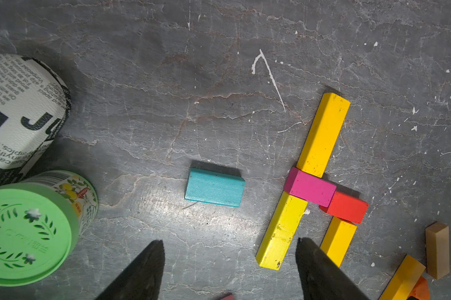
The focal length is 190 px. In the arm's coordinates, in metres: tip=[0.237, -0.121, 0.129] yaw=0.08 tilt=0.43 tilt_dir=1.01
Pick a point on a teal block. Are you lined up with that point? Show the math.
Teal block: at (211, 187)
Where the gripper would land: (204, 185)
Offset right in the picture ≈ 0.008 m
Offset up in the picture ≈ -0.002 m
Picture right, in the arm's axes = (cos(yaw), sin(yaw)) = (cos(0.08), sin(0.08)) = (0.997, 0.080)
Picture up, in the arm's axes = (-sin(yaw), cos(yaw)) = (-0.080, 0.997)
Move = offset right * picture right + offset up * picture up = 0.008 * (0.997, 0.080) + (-0.002) * (-0.080, 0.997) = (0.008, -0.001) m
New position = tip + move = (0.237, -0.121) + (0.008, -0.001) = (0.245, -0.122) m
Length of the move = sqrt(0.008^2 + (-0.001)^2) = 0.008 m
Lined up (within 0.02 m)? 0.008 < 0.02, so yes
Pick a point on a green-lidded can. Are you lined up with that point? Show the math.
Green-lidded can: at (23, 223)
Where the gripper would land: (204, 185)
Offset right in the picture ≈ -0.130 m
Offset up in the picture ≈ -0.004 m
Picture right, in the arm's axes = (cos(yaw), sin(yaw)) = (cos(0.08), sin(0.08)) = (0.997, 0.080)
Picture up, in the arm's axes = (-sin(yaw), cos(yaw)) = (-0.080, 0.997)
Move = offset right * picture right + offset up * picture up = -0.130 * (0.997, 0.080) + (-0.004) * (-0.080, 0.997) = (-0.129, -0.014) m
New position = tip + move = (0.237, -0.121) + (-0.129, -0.014) = (0.108, -0.135) m
Length of the move = sqrt((-0.129)^2 + (-0.014)^2) = 0.130 m
Lined up (within 0.02 m)? 0.130 >= 0.02, so no
